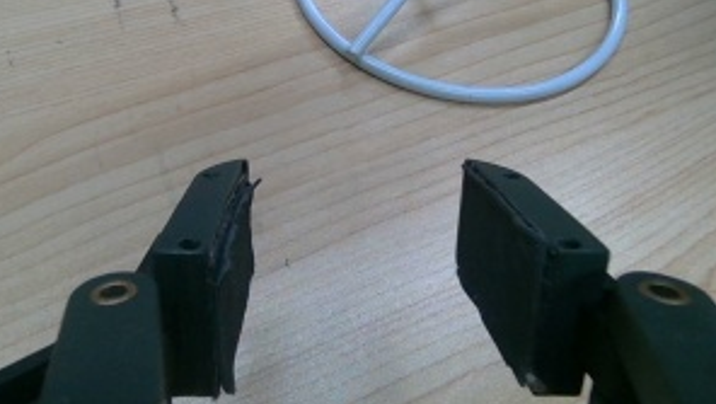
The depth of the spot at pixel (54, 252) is 15cm.
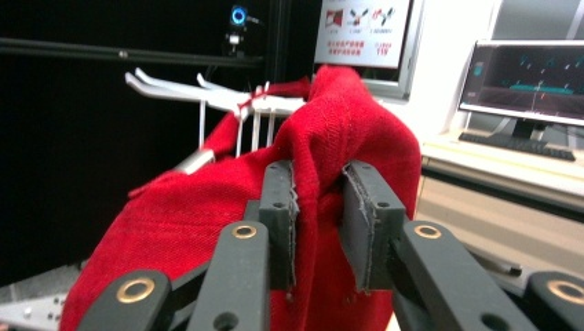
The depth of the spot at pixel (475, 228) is 129cm.
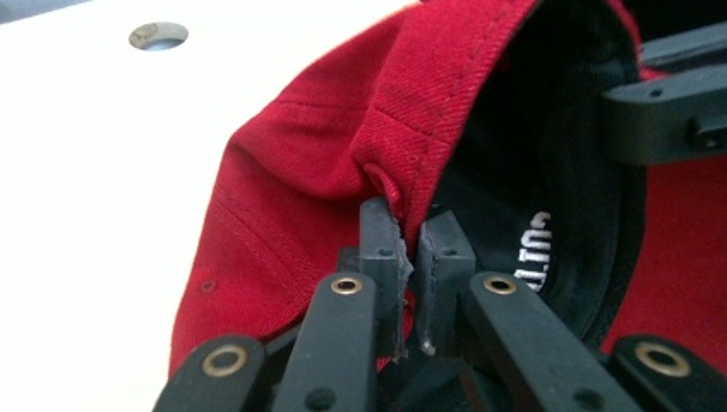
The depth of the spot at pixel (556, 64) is 11cm.
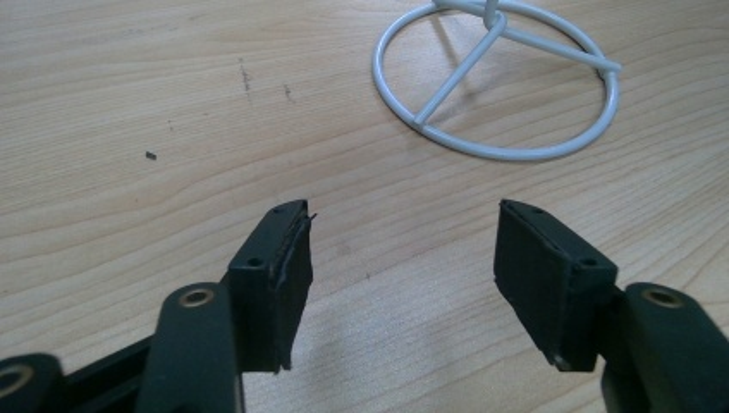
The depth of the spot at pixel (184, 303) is 6cm.
